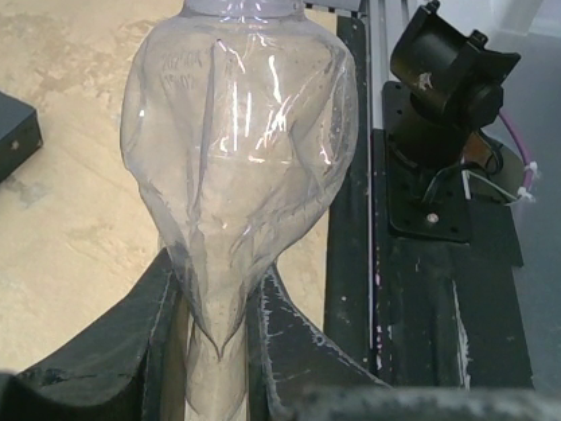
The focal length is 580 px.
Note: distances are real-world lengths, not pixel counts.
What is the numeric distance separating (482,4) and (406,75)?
7.8cm

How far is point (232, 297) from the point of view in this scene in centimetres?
11.5

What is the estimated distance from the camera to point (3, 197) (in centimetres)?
46.2

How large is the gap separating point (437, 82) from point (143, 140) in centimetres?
36.4

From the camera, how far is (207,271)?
0.113m

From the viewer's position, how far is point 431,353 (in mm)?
437

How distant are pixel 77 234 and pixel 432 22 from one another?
1.049 feet

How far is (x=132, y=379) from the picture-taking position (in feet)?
0.235

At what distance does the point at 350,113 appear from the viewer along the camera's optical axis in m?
0.127

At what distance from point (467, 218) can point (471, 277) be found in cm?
5.9

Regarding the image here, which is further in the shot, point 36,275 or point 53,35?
point 53,35

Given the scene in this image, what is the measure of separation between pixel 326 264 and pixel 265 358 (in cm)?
39.5

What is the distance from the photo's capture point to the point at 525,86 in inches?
25.88

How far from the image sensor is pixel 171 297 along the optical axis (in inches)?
4.28

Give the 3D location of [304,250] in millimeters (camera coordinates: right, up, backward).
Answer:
(19, -32, -480)

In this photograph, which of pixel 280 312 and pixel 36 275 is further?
pixel 36 275

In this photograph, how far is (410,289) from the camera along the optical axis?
468 millimetres

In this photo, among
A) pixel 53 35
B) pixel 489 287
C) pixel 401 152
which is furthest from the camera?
pixel 53 35

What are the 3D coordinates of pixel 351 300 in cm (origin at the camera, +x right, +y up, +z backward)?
(5.4, -6.9, -45.8)

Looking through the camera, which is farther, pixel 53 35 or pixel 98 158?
pixel 53 35

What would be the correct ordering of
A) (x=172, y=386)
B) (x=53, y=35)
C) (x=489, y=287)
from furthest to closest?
(x=53, y=35) > (x=489, y=287) > (x=172, y=386)

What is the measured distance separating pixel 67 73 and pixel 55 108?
0.175 feet

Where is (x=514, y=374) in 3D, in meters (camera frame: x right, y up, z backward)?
(0.166, -0.116, -0.431)
